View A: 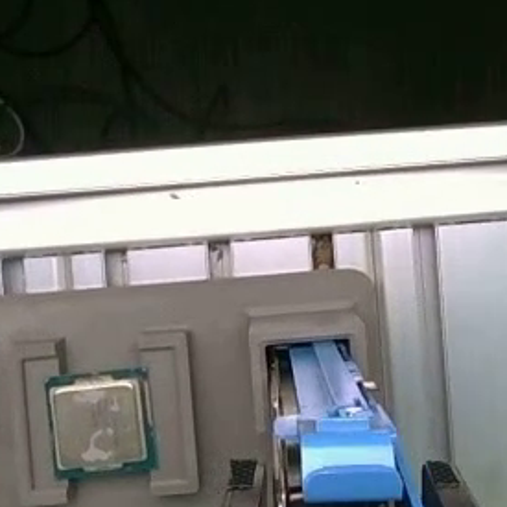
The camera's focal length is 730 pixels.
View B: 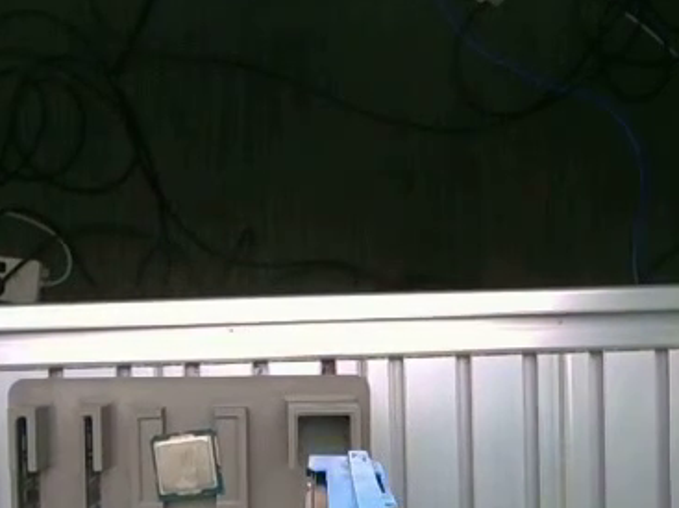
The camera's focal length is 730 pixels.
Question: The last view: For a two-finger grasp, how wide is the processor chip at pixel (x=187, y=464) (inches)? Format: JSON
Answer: {"value_in": 1.4}

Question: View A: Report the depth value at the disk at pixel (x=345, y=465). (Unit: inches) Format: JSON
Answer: {"value_in": 5.2}

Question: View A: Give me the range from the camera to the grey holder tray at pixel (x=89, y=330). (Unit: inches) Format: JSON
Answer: {"value_in": 10.7}

